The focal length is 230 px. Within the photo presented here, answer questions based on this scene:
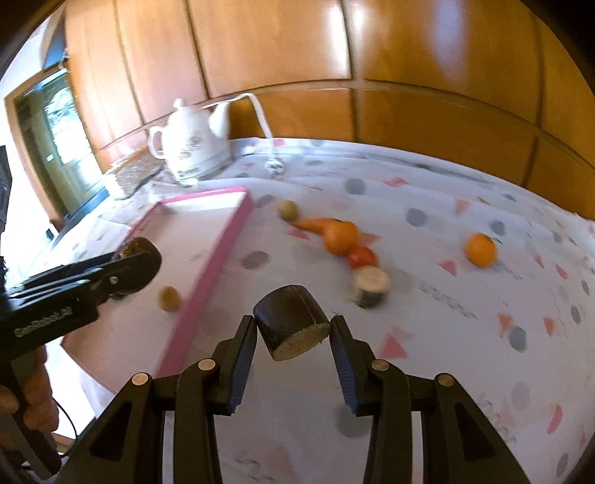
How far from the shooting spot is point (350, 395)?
7.2cm

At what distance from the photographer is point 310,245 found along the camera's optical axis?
0.258 m

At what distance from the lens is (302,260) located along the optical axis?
243 millimetres

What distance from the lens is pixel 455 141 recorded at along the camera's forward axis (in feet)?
1.012

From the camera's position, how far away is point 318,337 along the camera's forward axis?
11.0 centimetres

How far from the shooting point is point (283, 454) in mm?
116

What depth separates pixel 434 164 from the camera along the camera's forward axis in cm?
34.8

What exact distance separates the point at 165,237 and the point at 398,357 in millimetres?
338

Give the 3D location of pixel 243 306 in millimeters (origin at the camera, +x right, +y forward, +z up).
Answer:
(-46, 210, -44)

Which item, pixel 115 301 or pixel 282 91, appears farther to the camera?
pixel 282 91

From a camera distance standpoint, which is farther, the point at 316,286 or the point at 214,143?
the point at 214,143

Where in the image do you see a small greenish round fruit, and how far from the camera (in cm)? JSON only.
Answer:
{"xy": [288, 210], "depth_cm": 28.4}

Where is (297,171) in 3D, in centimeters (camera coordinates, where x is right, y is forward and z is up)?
(1.0, 39.9, 16.2)

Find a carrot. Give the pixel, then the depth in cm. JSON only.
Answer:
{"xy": [312, 224], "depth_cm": 26.8}

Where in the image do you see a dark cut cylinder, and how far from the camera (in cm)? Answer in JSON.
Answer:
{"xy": [292, 322], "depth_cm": 10.2}

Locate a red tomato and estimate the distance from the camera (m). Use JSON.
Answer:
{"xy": [362, 256], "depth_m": 0.211}

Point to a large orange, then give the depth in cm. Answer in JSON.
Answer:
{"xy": [341, 237], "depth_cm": 22.3}

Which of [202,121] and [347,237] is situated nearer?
[347,237]

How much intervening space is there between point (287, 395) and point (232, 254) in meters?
0.169

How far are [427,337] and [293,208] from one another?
0.698ft

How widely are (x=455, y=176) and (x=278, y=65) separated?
0.418 m

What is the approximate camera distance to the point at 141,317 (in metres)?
0.211
